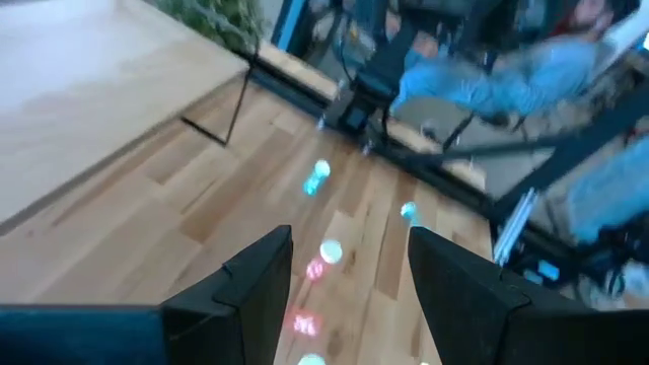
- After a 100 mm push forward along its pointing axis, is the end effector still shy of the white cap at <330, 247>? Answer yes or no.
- yes
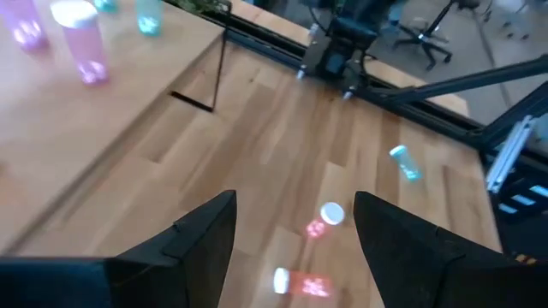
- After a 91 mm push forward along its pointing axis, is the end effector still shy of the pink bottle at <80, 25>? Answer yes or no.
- yes
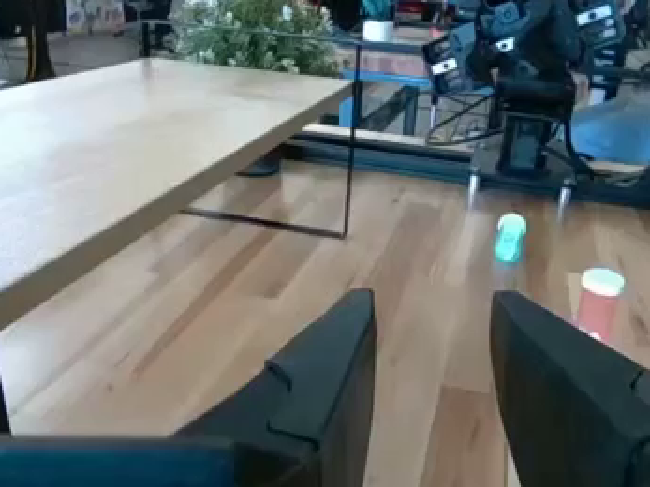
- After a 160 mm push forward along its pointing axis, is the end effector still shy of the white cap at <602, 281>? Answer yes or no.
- yes
